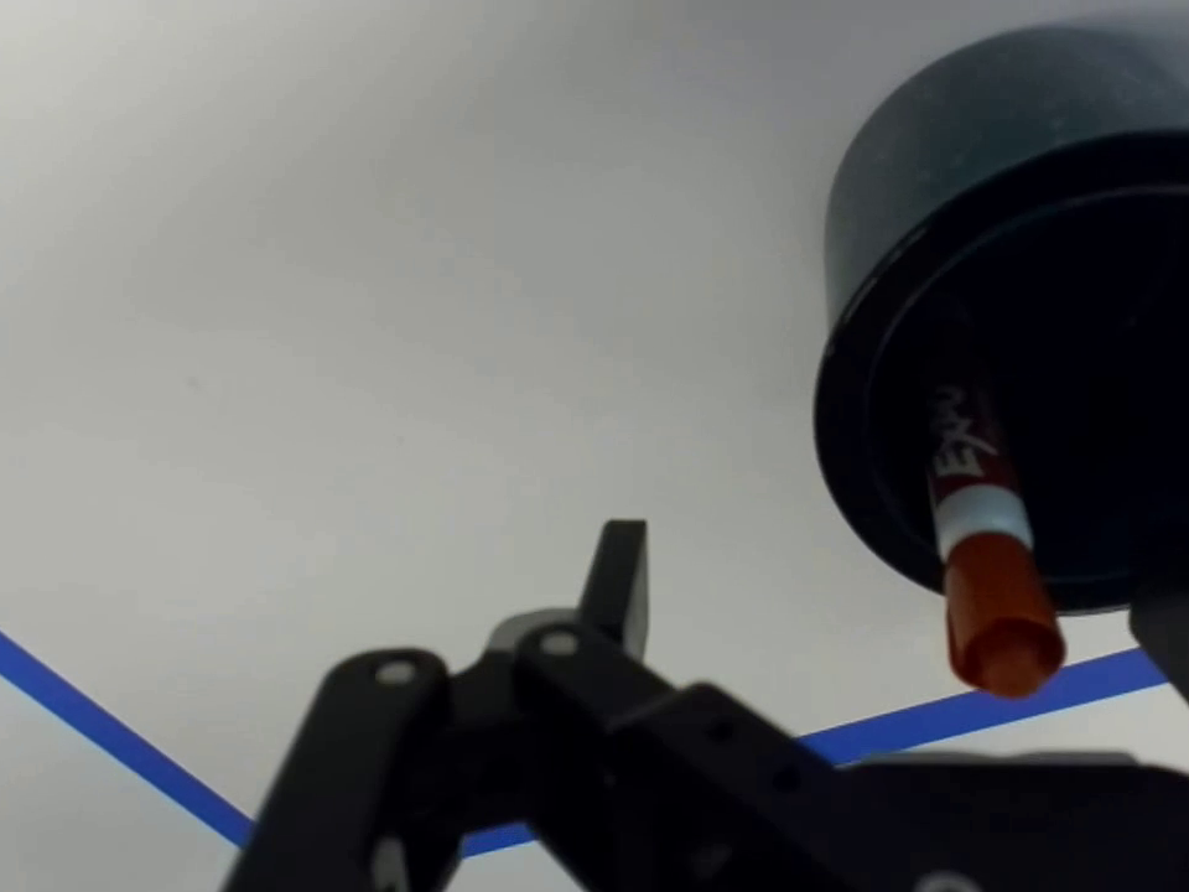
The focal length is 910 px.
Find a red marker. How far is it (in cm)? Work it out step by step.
Position in the image: (988, 595)
Edge pixels: (940, 556), (1031, 530)
Size in the image = sqrt((1031 - 940)**2 + (556 - 530)**2) = 95 px
Real size ~ 1.7 cm
Distance from the camera = focal length * real size / size in the image = 910 * 1.7 / 95 = 16.3 cm
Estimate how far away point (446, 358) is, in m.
0.275
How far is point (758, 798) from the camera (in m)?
0.082
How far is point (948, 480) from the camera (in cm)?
17.7
